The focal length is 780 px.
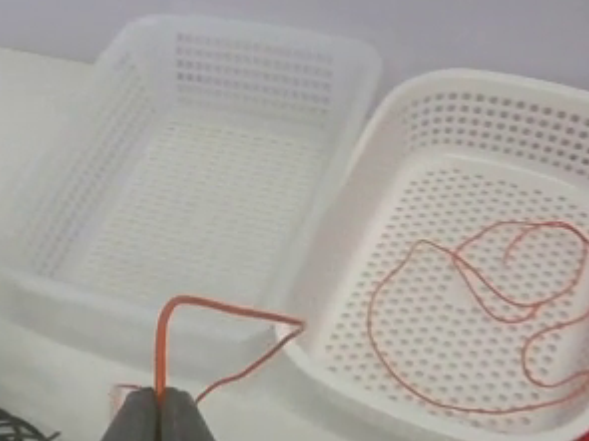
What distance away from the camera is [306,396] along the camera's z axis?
2.084ft

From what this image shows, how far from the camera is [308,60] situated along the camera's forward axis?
2.581 ft

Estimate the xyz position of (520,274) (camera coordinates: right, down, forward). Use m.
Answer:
(0.191, 0.049, 0.709)

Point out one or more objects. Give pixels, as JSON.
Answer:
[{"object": "orange-red wire", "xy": [246, 312]}]

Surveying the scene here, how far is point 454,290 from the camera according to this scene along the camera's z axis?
0.699 meters

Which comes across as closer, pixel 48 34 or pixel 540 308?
pixel 540 308

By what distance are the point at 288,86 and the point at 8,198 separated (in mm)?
304

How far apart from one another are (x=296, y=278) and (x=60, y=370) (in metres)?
0.230

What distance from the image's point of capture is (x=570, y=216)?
2.461 feet

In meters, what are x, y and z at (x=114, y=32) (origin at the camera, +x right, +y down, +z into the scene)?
(-0.202, -0.209, 0.882)

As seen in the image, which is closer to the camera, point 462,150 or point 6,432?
point 6,432

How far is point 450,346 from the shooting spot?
66.2cm

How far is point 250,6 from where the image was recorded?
31.46 inches

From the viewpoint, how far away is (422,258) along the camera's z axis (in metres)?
0.723

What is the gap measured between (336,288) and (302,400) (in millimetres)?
110

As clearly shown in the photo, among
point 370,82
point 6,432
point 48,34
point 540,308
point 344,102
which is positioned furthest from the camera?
point 48,34

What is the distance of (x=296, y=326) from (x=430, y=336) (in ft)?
0.463

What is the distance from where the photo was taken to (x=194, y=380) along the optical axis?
2.107ft
